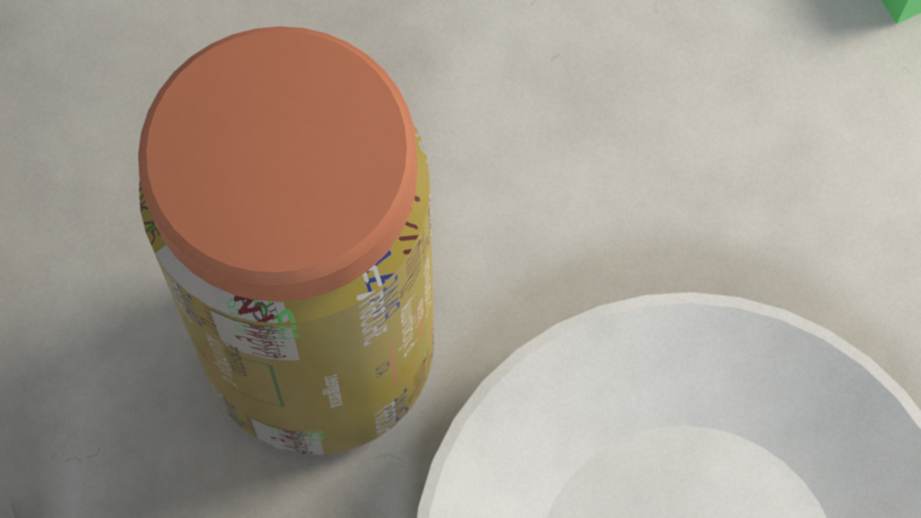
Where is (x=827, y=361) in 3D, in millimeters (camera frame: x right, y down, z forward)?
(96, 27, 526)

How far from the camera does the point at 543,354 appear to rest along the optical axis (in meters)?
0.525

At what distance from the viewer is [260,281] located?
40.3 cm

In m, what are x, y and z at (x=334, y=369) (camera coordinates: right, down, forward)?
(-0.029, 0.025, 0.458)

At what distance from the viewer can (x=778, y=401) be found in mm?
531

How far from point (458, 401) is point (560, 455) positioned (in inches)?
1.27

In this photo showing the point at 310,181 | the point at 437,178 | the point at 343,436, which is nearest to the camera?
the point at 310,181

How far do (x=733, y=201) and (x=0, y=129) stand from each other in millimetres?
207

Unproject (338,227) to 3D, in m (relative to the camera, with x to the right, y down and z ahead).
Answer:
(-0.025, -0.006, 0.406)

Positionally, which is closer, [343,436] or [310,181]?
[310,181]

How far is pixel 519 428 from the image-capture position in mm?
525

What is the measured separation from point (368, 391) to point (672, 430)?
3.67 inches

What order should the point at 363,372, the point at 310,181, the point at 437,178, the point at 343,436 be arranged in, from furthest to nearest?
the point at 437,178 → the point at 343,436 → the point at 363,372 → the point at 310,181

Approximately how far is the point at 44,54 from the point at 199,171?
182mm

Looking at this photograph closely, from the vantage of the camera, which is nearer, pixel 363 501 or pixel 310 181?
pixel 310 181

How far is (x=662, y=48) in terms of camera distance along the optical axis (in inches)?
22.68

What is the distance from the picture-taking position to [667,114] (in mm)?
569

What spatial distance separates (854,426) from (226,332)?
17.9cm

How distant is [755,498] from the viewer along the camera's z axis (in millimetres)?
529

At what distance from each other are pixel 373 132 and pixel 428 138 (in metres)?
0.155

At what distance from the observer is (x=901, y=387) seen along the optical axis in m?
0.544

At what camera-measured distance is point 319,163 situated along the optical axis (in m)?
0.410
